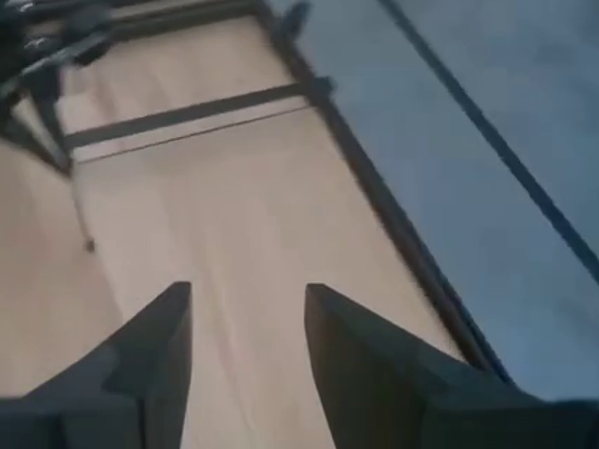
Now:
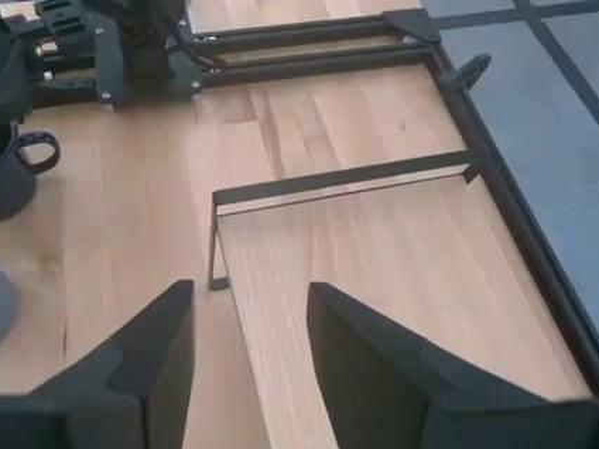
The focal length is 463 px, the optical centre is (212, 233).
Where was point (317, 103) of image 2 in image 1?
[150, 64]
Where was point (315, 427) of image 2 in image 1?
hidden
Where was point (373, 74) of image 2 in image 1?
[204, 29]
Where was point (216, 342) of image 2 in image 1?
[79, 331]
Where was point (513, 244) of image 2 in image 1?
[353, 178]
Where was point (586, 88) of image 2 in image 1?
[411, 30]
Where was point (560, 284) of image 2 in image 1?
[395, 208]
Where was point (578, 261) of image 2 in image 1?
[425, 185]
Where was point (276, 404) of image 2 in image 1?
hidden
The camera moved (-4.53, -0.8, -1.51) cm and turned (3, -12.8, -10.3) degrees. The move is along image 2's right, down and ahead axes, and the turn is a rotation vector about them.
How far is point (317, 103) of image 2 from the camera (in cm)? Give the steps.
Same point in image 1: (150, 64)
Lens distortion: small
With the camera's turn undone = (150, 64) rotated by (-3, 12.8, 10.3) degrees = (282, 92)
Disparity in x = 282 - 317 = -35 px
Pixels from centre = 282 - 212 = 70 px
Depth = (focal length * move right - pixels from centre * move ahead) / disparity = (463 * (-4.53) - 70 * (-1.51)) / (-35) = (-2097.39 - (-105.7)) / (-35) = -1991.69 / (-35) = 56.9 cm
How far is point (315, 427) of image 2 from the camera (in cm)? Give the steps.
Same point in image 1: hidden, so can't triangulate
Depth by eye ~ 27.1 cm
